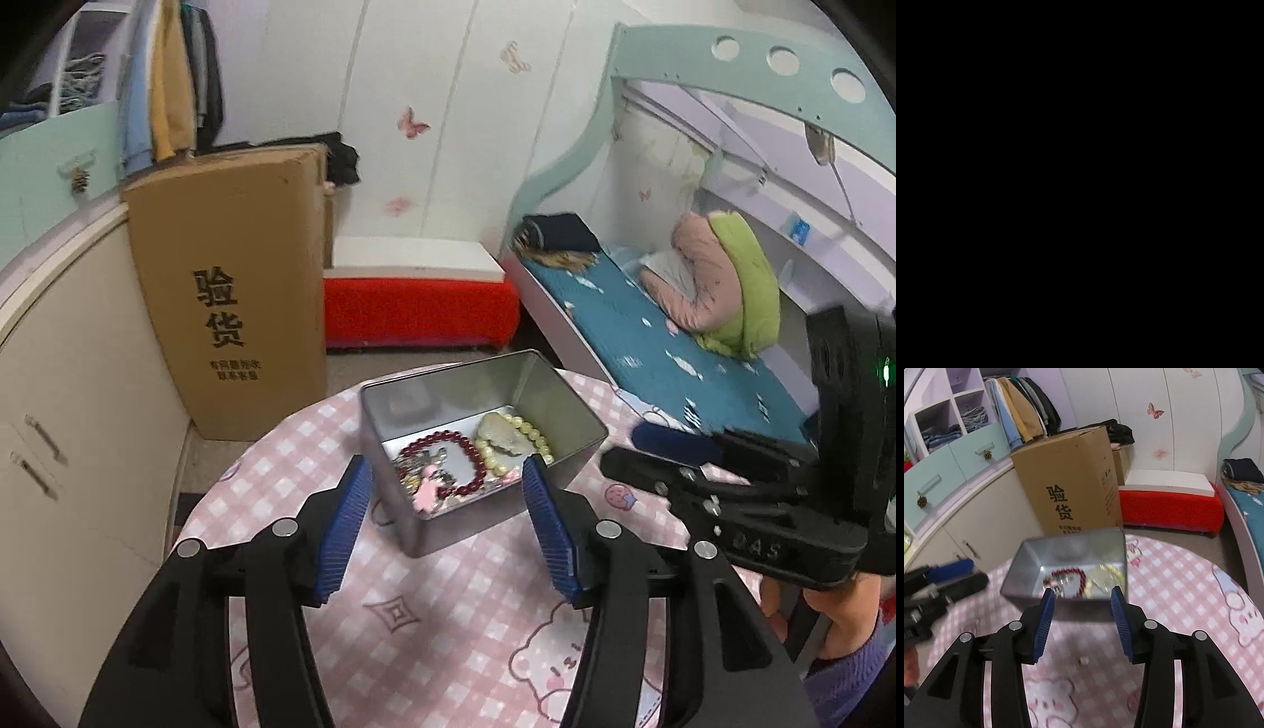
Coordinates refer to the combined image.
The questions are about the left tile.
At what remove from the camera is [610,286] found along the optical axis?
133.3 cm

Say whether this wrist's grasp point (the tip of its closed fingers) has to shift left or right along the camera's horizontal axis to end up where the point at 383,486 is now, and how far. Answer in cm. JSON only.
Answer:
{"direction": "left", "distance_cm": 4.1}

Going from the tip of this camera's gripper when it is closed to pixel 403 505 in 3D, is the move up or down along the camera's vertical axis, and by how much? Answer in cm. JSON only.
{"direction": "down", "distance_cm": 3.3}

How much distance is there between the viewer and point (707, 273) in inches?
43.18

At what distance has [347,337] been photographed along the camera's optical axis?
4.172 feet

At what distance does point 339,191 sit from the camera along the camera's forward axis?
1.139 metres

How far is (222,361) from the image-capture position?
2.544 ft

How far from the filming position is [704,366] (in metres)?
1.051

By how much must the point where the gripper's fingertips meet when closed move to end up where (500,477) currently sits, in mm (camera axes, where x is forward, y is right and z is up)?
(120, 38, -42)

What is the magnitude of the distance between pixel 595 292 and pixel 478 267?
18.65 inches

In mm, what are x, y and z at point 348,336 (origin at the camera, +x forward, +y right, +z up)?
(1267, -384, 148)

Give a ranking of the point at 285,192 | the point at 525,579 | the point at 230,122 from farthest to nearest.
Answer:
1. the point at 230,122
2. the point at 285,192
3. the point at 525,579

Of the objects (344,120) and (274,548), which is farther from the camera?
(344,120)

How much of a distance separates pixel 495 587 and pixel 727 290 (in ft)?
4.749

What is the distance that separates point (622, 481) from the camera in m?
0.149

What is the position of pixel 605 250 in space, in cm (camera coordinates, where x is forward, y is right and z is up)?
(162.8, 82.7, 66.8)

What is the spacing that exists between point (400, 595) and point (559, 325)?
1107 millimetres

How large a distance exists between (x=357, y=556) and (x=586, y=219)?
175.7 cm

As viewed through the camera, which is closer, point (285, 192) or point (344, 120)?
point (285, 192)

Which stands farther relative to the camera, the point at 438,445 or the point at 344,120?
the point at 344,120

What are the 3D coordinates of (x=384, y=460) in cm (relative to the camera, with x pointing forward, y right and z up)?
(18.3, -3.6, -4.6)

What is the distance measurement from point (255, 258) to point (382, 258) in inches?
25.12

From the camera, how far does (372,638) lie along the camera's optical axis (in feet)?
0.508

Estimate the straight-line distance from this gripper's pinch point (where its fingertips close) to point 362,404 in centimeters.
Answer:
9.1

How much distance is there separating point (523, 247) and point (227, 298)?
3.753 ft

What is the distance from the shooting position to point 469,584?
0.192 meters

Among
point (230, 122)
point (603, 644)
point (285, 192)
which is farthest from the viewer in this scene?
point (230, 122)
